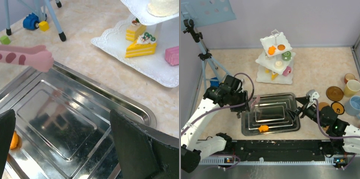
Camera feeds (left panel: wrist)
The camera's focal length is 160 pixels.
Can the hand, opened 2 cm, get around the small blue toy at (x=31, y=22)? True or false?
false
How far off is the small blue toy at (x=31, y=22) from whoever took this picture? (in cm) Roughly is fine.
59
